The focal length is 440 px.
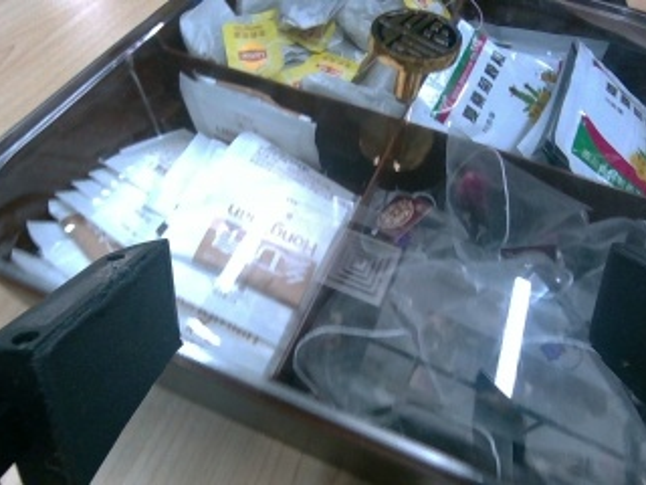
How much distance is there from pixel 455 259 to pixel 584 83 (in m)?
0.112

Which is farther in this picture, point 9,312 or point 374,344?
point 9,312

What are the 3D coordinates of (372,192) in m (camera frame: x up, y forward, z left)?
(0.020, 0.173, -0.020)

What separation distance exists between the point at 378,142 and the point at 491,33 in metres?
0.132

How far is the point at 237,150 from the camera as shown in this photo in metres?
0.191

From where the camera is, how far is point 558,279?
150 mm

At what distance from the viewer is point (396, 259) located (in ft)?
0.523

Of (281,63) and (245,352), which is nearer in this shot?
(245,352)

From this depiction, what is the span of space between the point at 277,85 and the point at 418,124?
0.065 metres

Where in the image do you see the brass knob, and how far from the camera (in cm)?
(412, 39), 15.0 cm

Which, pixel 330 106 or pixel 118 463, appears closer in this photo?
pixel 118 463

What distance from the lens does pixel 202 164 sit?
0.669 feet

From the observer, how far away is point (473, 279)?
0.143 meters

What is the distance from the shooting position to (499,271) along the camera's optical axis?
0.476 feet

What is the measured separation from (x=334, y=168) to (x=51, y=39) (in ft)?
0.787

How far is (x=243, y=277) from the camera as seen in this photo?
167 millimetres

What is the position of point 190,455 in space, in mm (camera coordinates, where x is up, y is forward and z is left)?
(-78, 161, 48)

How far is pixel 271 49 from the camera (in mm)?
231
